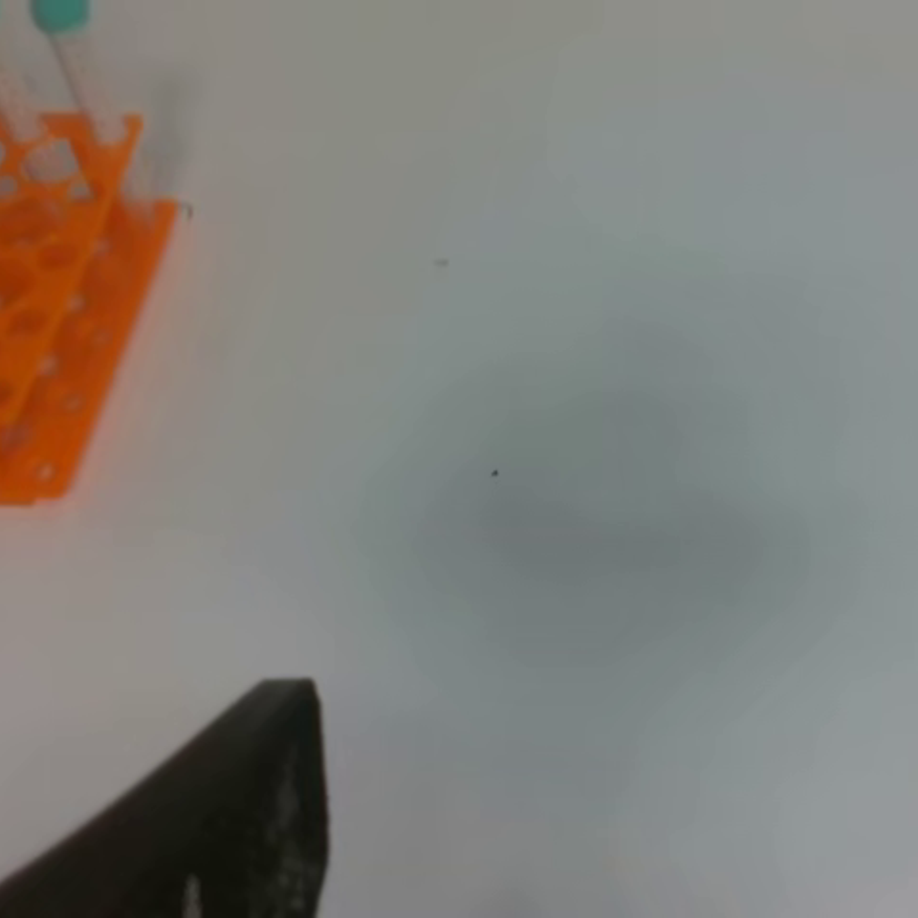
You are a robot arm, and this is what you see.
the rack seen at 58,287 offset from gripper (L/R) - 0.20 meters to the left
the rack seen at 58,287 along-axis offset from the jaw tips - 0.35 meters
